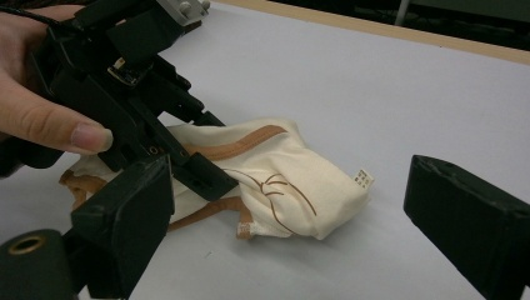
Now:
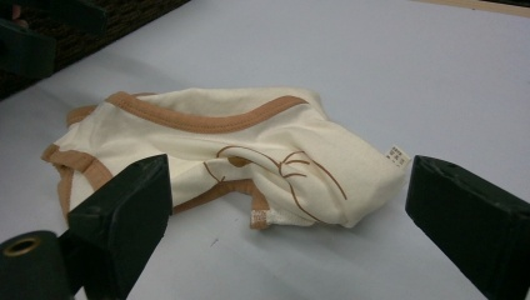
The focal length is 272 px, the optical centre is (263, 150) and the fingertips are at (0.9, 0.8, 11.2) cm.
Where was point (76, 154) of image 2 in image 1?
[88, 178]
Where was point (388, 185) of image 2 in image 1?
[352, 203]
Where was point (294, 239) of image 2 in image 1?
[275, 250]
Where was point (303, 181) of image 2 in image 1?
[280, 199]
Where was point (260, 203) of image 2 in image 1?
[246, 216]
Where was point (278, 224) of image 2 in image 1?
[260, 235]
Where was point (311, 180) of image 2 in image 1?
[288, 198]
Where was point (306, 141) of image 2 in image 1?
[284, 166]
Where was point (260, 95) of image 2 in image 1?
[245, 127]
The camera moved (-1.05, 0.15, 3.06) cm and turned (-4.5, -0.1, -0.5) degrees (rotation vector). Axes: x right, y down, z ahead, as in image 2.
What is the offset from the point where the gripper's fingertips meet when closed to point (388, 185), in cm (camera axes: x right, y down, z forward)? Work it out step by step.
Same point in image 1: (352, 203)
Lens distortion: small
Corrected for the turn = (352, 203) rotated by (4.5, 0.1, 0.5) degrees = (351, 182)
Shift in x = 351 − 388 = -37 px
Pixels from centre = 351 − 263 = 88 px
Depth = (focal length × move right − pixels from centre × move ahead) ÷ shift = (272 × (-1.05) − 88 × 3.06) ÷ (-37) = (-285.6 − 269.28) ÷ (-37) = -554.88 ÷ (-37) = 15.0 cm
Right of the camera = (x − centre x) × depth ÷ focal length = (388 − 263) × 15.0 ÷ 272 = 6.9 cm
Down from the camera = (y − centre y) × depth ÷ focal length = (185 − 150) × 15.0 ÷ 272 = 1.9 cm
From the fingertips = (right, down, depth) − fingertips = (6.9, 1.9, 15.0) − (0.9, 0.8, 11.2) = (6.0, 1.1, 3.8) cm
If I closed now, would that point be between the fingertips? no
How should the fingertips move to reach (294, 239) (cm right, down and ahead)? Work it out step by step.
Same point in image 1: (275, 250)
Lens distortion: small
Corrected for the turn = (275, 250) rotated by (4.5, 0.1, 0.5) degrees = (274, 226)
Shift in x = 274 − 294 = -20 px
Pixels from centre = 274 − 263 = 11 px
Depth = (focal length × move right − pixels from centre × move ahead) ÷ shift = (272 × (-1.05) − 11 × 3.06) ÷ (-20) = (-285.6 − 33.66) ÷ (-20) = -319.26 ÷ (-20) = 16.0 cm
Right of the camera = (x − centre x) × depth ÷ focal length = (294 − 263) × 16.0 ÷ 272 = 1.8 cm
Down from the camera = (y − centre y) × depth ÷ focal length = (239 − 150) × 16.0 ÷ 272 = 5.2 cm
From the fingertips = (right, down, depth) − fingertips = (1.8, 5.2, 16.0) − (0.9, 0.8, 11.2) = (0.9, 4.4, 4.8) cm
If I closed now, would that point be between the fingertips? no
